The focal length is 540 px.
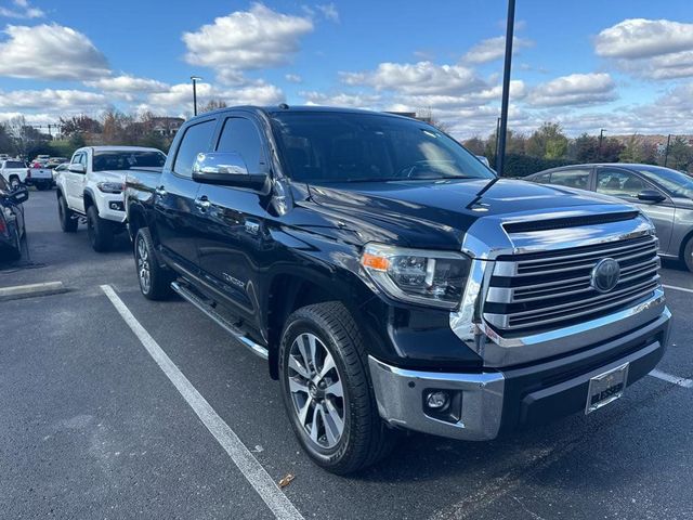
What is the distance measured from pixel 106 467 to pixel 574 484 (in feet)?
8.25

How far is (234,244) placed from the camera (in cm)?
369

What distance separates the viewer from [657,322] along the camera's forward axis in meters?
3.03

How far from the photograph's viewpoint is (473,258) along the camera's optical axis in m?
2.31

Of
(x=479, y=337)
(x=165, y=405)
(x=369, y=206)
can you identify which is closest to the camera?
(x=479, y=337)

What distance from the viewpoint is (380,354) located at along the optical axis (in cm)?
239

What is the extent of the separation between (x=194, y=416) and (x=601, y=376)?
2471mm

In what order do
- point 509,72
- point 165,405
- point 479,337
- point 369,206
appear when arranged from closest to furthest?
point 479,337 → point 369,206 → point 165,405 → point 509,72

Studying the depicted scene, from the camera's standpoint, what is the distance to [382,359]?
238 cm

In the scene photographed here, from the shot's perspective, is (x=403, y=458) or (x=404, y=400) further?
(x=403, y=458)

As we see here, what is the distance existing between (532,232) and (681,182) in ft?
23.2

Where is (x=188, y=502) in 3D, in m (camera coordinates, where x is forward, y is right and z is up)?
(2.66, -0.78, -1.20)

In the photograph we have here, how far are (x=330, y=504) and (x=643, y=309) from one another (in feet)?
6.41

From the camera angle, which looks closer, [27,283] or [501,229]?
[501,229]

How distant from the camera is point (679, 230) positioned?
7.62 metres

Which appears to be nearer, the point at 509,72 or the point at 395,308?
the point at 395,308

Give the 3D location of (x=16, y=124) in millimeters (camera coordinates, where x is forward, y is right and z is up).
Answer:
(78375, -48118, 19832)

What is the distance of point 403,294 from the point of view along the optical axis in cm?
237

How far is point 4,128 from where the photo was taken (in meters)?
68.6

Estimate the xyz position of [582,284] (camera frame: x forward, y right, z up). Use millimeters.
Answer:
(2566, 1125, -116)

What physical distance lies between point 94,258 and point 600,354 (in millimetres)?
8351

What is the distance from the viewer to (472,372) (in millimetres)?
2303

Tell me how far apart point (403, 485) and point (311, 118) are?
2.53m
